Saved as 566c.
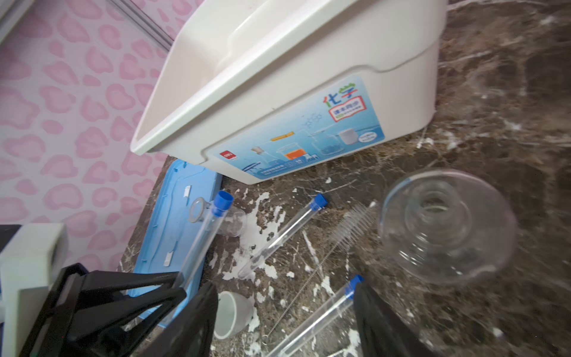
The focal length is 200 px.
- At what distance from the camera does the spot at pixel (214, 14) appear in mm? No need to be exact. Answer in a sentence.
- The spot at pixel (214, 14) sits about 302mm away.
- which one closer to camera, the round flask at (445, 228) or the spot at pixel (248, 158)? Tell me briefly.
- Closer: the round flask at (445, 228)
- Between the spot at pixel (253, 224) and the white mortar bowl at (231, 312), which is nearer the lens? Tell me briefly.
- The white mortar bowl at (231, 312), I think.
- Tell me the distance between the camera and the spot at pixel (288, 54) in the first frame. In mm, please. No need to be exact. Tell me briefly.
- 129mm.
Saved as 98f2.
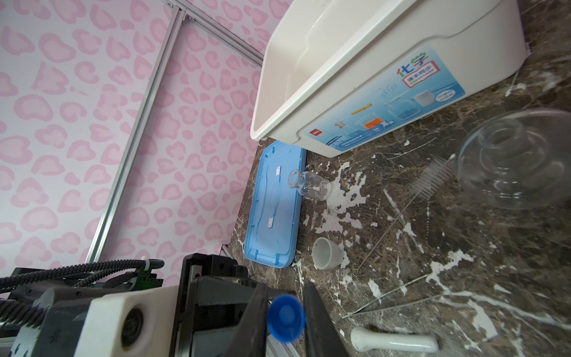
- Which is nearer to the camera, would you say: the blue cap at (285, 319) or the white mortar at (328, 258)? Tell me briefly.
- The blue cap, it seems.
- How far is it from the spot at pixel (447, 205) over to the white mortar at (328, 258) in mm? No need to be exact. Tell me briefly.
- Roughly 176mm in a straight line.
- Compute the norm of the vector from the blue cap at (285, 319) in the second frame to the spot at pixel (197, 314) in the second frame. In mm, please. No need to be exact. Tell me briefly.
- Roughly 116mm.
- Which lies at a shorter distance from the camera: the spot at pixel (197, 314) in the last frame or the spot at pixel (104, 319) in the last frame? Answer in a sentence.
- The spot at pixel (104, 319) in the last frame is closest.
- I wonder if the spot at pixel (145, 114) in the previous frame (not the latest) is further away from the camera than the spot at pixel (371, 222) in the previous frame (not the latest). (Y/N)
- Y
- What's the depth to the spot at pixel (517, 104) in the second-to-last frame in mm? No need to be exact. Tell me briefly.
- Close to 176mm.
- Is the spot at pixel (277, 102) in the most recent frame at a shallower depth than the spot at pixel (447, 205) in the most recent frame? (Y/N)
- N
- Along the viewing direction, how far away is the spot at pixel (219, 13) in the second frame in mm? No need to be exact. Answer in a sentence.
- That's 694mm.
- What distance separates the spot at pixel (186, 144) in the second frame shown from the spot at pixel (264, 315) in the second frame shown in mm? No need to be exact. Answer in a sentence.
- It's about 774mm.
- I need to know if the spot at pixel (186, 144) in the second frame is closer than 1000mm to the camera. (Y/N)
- Y
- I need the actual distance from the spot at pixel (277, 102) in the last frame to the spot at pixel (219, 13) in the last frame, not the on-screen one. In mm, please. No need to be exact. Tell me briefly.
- Around 548mm, point to point.
